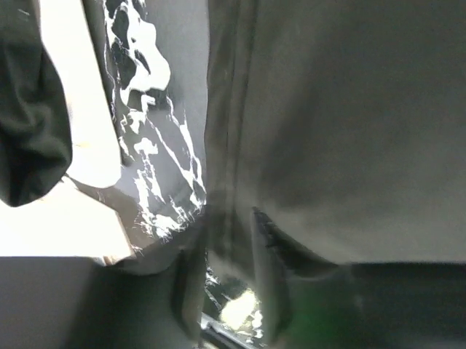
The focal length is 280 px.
the fabric @ [34, 123] lateral side:
left
